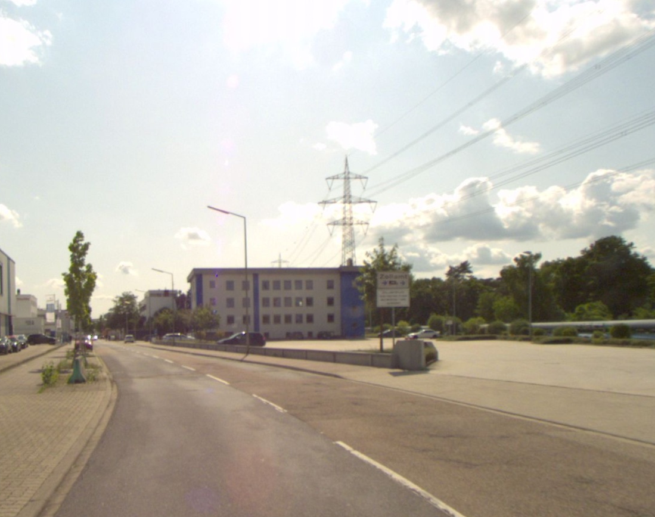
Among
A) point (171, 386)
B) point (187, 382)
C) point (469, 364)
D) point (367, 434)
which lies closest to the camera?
point (367, 434)

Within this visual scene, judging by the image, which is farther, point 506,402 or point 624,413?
point 506,402

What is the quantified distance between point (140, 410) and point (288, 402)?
10.6ft

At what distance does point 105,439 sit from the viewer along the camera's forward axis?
8030 mm

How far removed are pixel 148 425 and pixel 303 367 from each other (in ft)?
36.8

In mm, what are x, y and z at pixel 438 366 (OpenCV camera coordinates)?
(3623, 3810, 19600)

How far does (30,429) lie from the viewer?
8.51 meters

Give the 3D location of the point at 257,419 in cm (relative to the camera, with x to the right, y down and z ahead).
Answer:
(-129, 286, 938)

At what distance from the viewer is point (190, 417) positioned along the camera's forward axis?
10.1 m

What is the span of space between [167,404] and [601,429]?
27.3 ft

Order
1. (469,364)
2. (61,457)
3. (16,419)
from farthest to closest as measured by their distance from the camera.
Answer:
(469,364)
(16,419)
(61,457)

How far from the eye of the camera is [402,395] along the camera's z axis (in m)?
12.5

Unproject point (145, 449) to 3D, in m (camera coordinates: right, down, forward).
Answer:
(-2.66, 2.76, 7.26)

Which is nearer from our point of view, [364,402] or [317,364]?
[364,402]

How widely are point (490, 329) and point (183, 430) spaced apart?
61.9 metres

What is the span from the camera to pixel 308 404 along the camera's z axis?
11.1 meters

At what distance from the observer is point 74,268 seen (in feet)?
79.4

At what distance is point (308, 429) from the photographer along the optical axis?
8.50 metres

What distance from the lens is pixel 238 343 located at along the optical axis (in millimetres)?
35449

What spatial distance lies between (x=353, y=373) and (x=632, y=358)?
12.6m

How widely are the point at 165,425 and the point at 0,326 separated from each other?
2010 inches

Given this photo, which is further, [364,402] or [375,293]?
[375,293]

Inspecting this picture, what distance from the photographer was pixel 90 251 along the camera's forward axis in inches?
977
